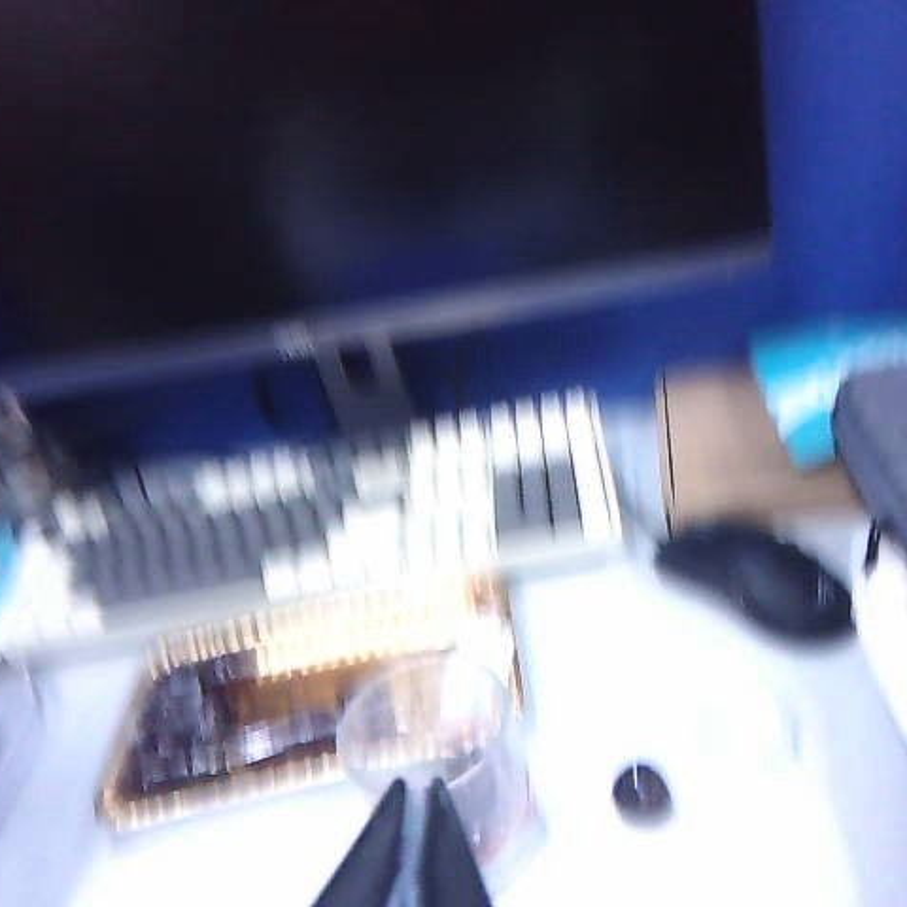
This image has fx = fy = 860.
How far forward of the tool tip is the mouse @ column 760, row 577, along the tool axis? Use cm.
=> 32.3
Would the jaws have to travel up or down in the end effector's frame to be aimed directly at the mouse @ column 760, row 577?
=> down
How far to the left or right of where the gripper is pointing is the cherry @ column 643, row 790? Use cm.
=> right 7.7
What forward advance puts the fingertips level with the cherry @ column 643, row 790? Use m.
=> 0.216
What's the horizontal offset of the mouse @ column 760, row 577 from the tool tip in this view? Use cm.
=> right 15.3
